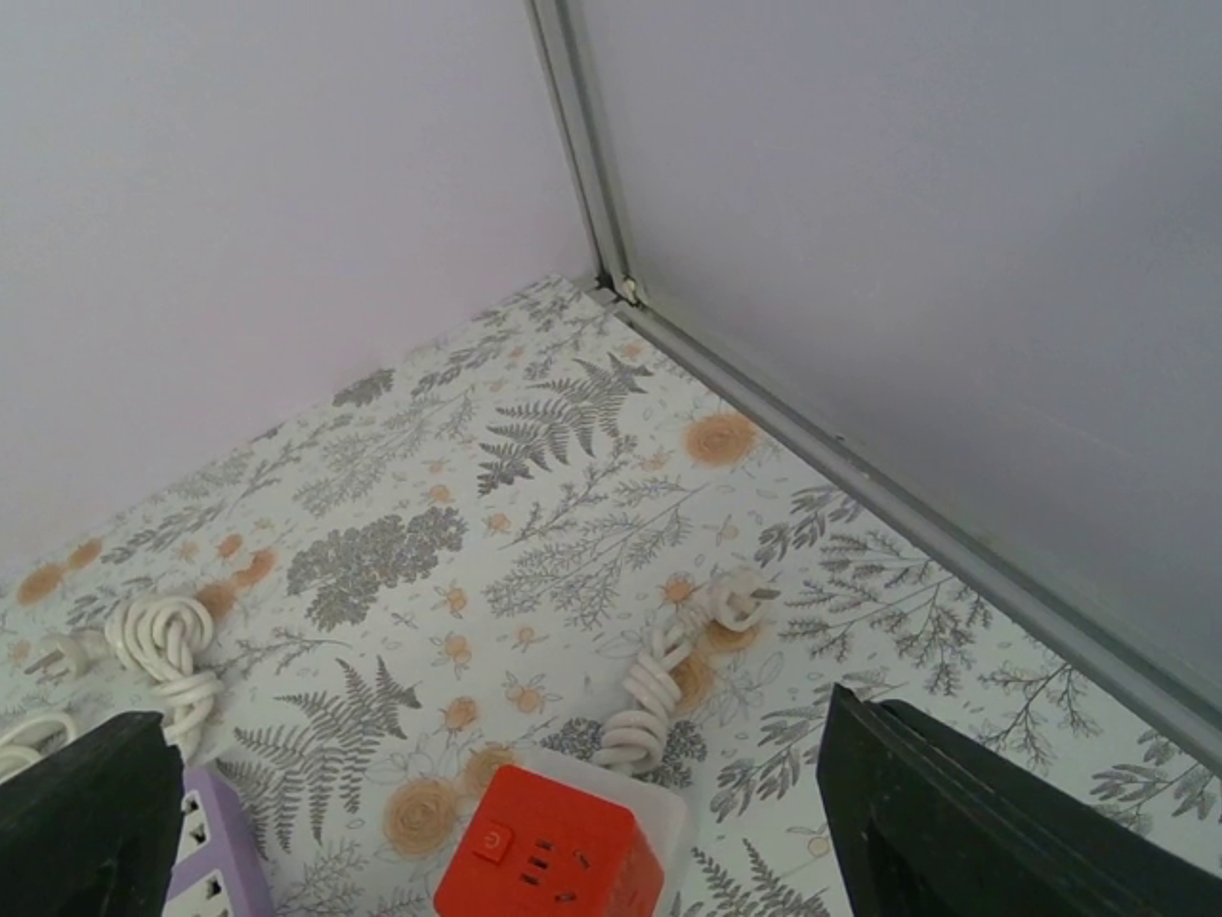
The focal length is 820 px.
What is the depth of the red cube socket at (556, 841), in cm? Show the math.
Physical span ~ 6.7 cm
Endpoints: (461, 841), (646, 841)
Apparent span = 646 - 461 = 185 px
Depth = focal length * physical span / apparent span = 820 * 6.7 / 185 = 29.7 cm
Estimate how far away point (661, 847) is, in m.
0.331
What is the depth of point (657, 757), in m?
0.382
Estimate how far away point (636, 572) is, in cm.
47.7
